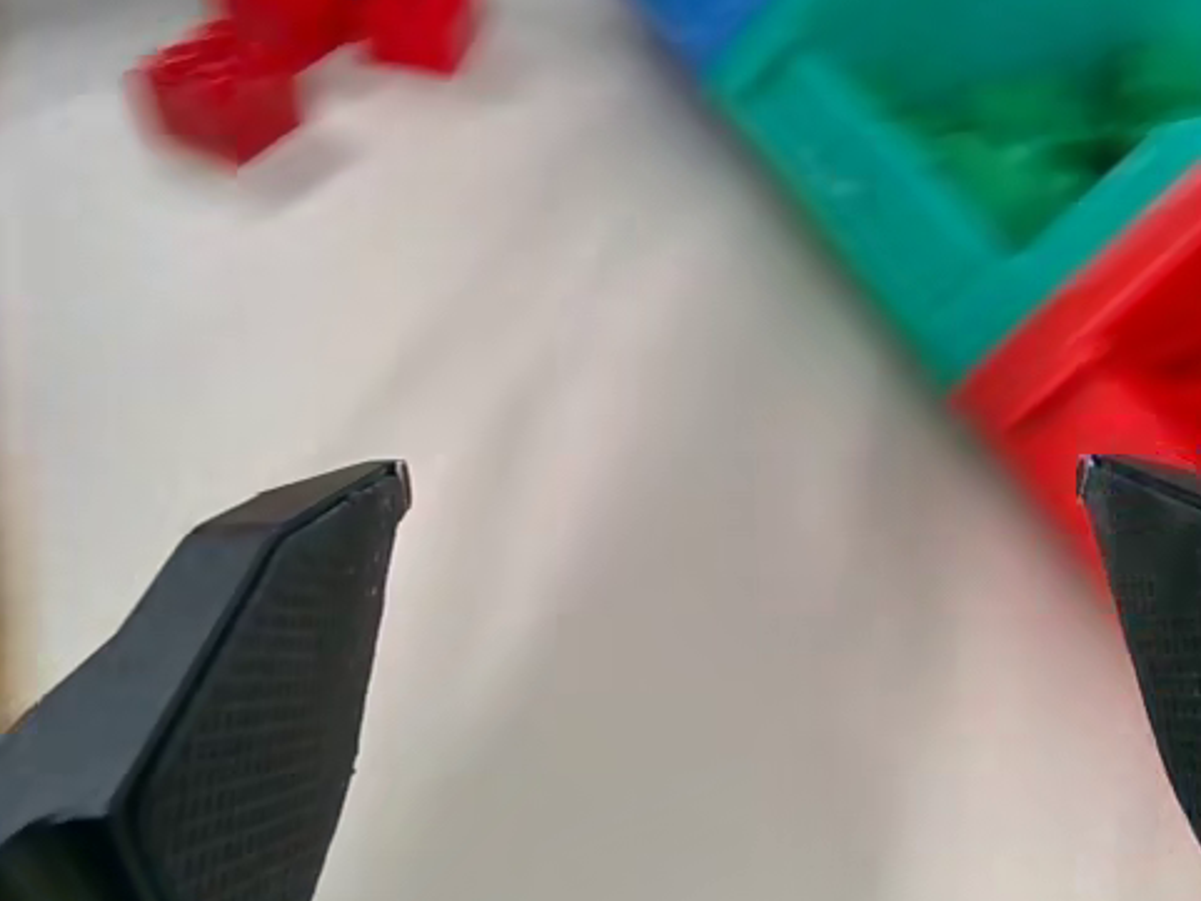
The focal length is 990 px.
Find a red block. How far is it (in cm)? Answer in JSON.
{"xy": [420, 8], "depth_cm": 29.4}
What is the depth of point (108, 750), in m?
0.056
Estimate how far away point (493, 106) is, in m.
0.320
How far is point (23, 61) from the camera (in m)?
0.296
